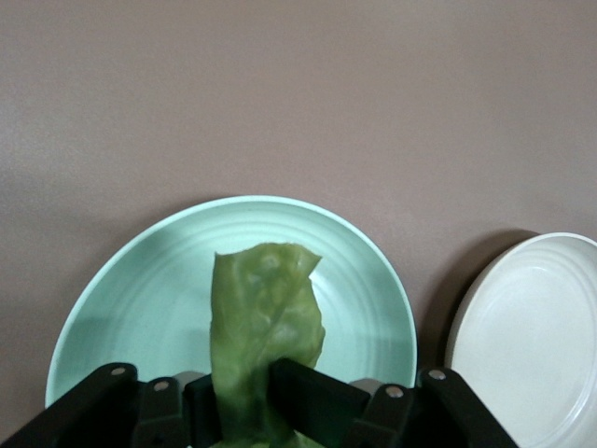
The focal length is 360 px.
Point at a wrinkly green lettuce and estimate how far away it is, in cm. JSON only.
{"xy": [266, 316], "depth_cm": 12.2}
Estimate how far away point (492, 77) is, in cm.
27.8
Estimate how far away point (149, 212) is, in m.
0.200
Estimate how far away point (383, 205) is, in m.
0.248
